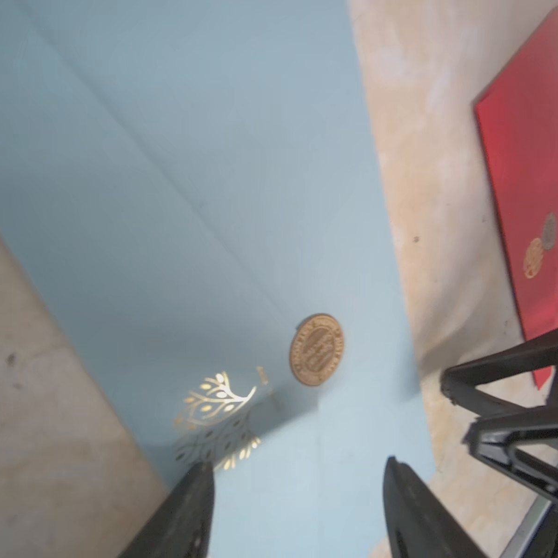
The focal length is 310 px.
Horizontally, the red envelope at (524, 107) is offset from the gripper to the right.
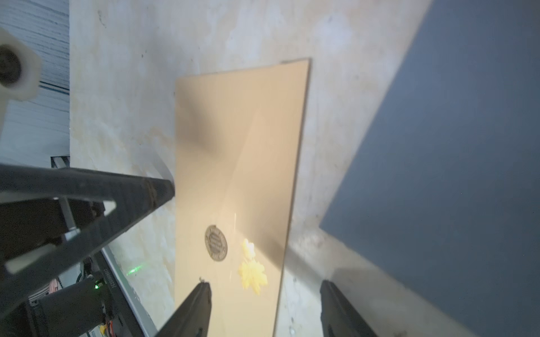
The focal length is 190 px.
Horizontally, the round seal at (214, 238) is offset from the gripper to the left.
